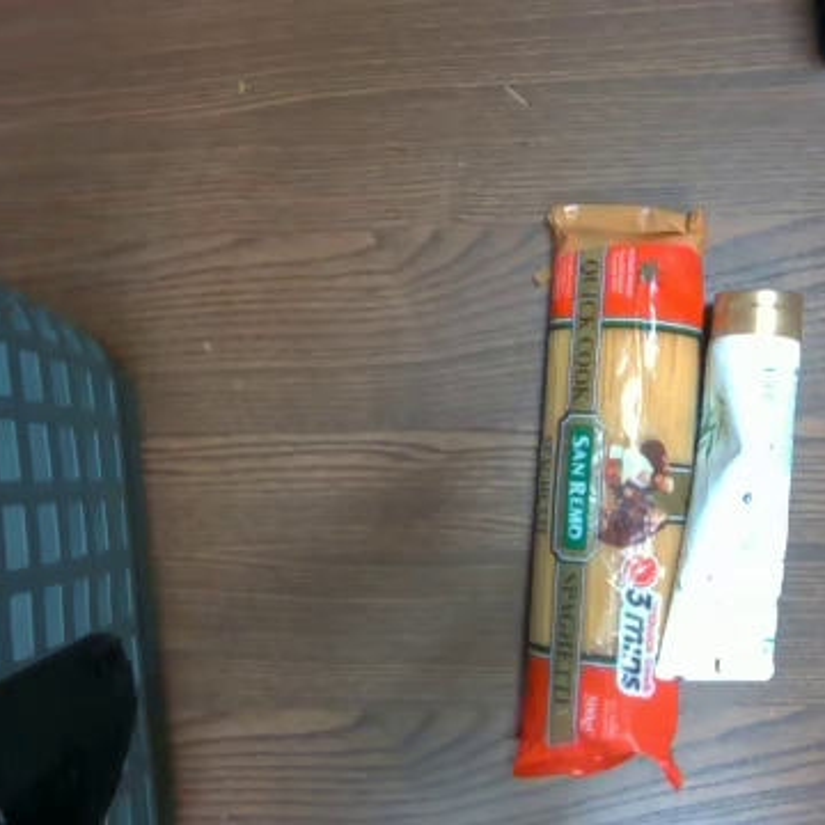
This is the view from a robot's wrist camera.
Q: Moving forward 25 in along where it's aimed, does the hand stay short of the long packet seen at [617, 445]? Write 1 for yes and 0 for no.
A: 0
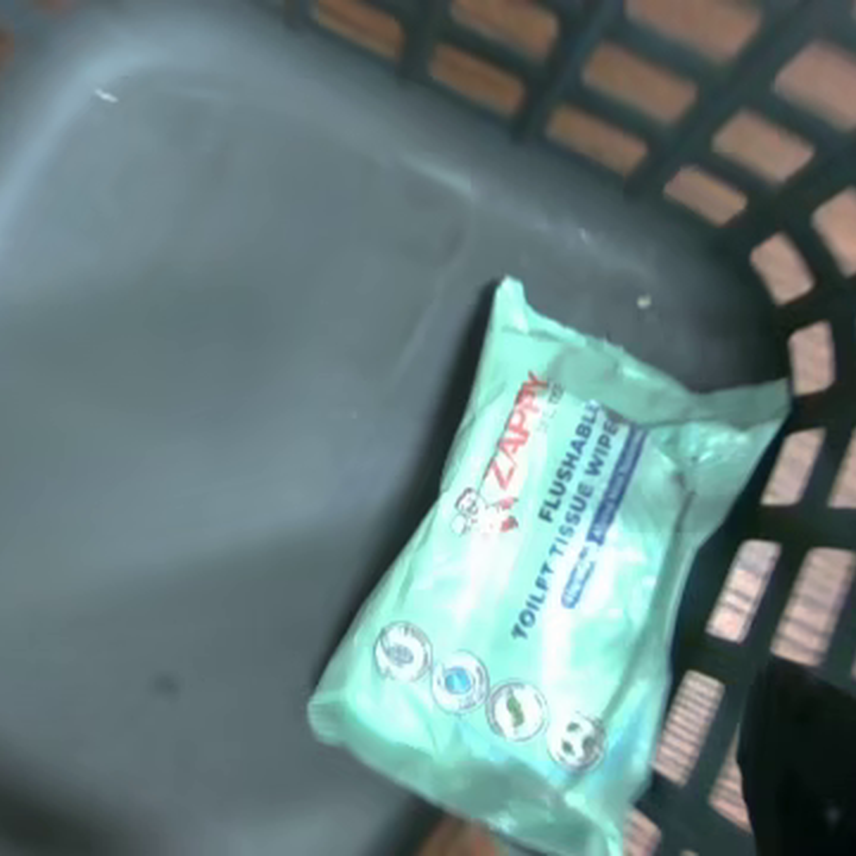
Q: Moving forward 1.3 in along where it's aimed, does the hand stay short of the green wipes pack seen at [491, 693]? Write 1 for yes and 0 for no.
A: 1
